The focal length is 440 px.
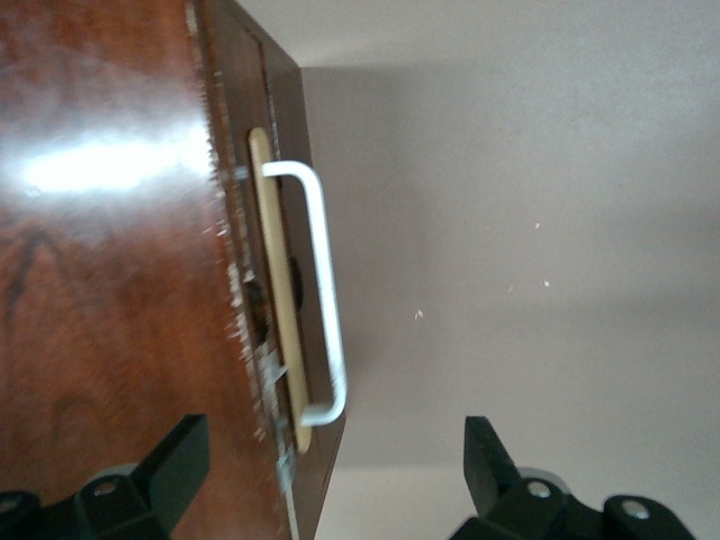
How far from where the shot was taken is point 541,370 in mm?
419

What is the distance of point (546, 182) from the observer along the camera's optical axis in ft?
1.26

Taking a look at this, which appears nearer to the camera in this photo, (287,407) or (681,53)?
(287,407)

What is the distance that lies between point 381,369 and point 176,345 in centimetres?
25.3

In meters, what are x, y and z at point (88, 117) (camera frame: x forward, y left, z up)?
(0.201, 0.128, 0.073)

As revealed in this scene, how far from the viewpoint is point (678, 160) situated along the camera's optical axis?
36.8 cm

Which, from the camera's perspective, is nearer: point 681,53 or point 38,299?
point 38,299

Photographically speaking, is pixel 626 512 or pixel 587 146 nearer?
pixel 626 512

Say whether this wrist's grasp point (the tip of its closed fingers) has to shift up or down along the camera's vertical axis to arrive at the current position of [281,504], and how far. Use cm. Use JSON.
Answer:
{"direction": "down", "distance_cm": 6.4}

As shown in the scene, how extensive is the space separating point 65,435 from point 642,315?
1.489ft

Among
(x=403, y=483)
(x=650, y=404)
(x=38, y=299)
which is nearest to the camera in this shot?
(x=38, y=299)

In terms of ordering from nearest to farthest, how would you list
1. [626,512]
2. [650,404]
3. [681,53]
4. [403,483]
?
[626,512]
[681,53]
[650,404]
[403,483]

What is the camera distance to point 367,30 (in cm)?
37.7

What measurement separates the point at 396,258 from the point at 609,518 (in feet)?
1.07

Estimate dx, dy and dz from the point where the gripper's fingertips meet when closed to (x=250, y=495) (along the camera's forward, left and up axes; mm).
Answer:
(69, 51, -57)

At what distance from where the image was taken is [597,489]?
0.44 metres

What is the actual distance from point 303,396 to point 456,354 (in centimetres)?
19.7

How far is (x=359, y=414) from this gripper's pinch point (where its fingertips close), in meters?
0.30

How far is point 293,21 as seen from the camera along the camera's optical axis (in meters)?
0.38

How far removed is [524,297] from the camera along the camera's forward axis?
407mm

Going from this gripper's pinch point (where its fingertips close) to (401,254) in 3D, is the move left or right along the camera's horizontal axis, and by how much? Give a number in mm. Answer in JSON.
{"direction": "right", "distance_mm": 46}

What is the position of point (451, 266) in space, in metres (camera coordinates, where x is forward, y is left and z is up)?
(0.409, -0.083, 0.008)

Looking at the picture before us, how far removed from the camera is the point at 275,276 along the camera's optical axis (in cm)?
25.6

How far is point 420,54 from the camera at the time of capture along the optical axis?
1.234 feet

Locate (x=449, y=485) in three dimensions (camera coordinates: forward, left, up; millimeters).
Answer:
(456, -90, -221)

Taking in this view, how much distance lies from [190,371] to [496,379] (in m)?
0.30

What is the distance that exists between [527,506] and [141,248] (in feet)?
0.64
